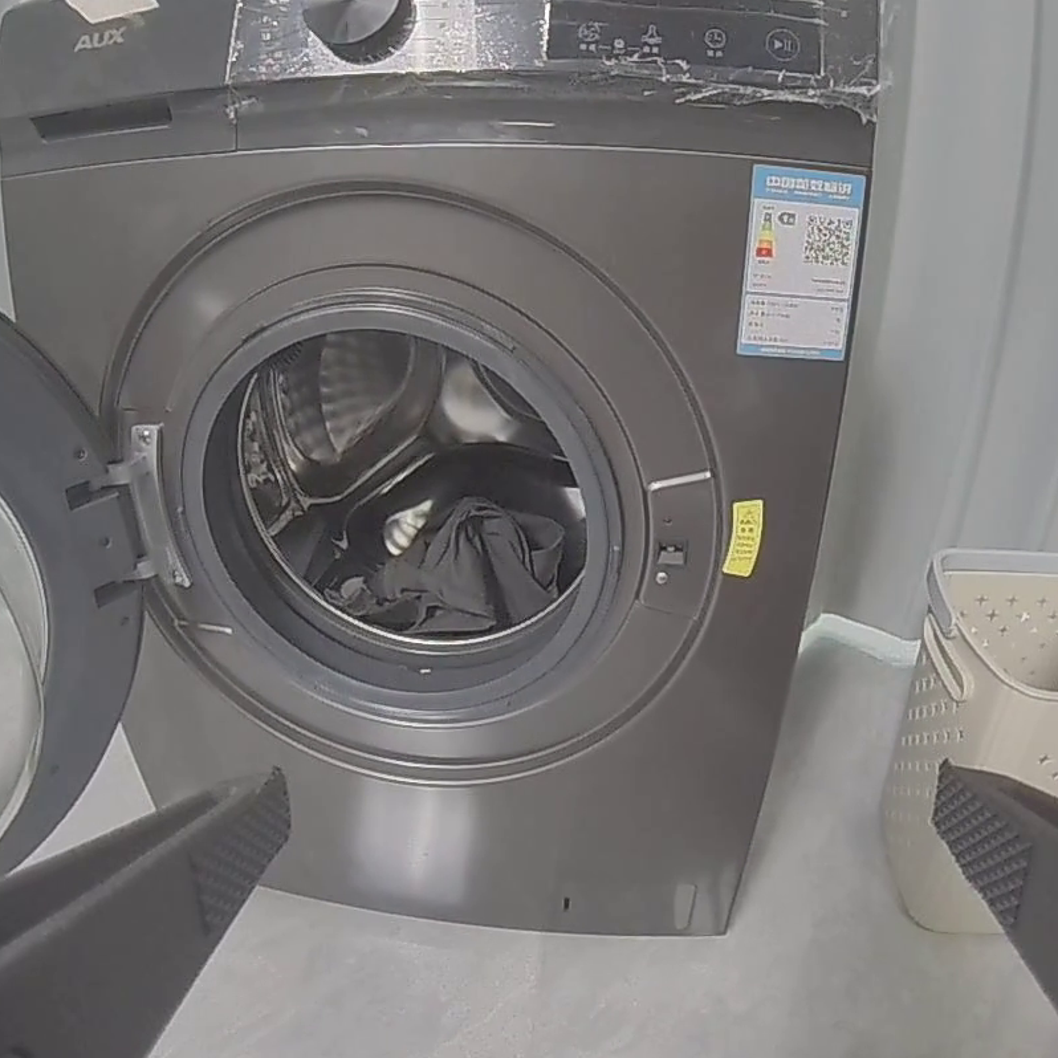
Query: From where the camera stands, is the small white label seen at (x=805, y=219) or the cloth seen at (x=487, y=565) closer?
Result: The small white label.
Query: Sanity check: how long is the small white label seen at (x=805, y=219) really?
Result: About 11.1 cm, I think.
